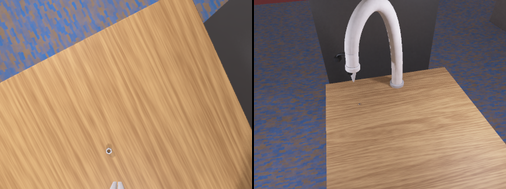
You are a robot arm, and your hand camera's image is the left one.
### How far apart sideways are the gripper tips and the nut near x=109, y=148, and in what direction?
left by 1.6 centimeters

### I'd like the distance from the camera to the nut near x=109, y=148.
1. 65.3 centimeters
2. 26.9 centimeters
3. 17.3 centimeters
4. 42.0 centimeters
2

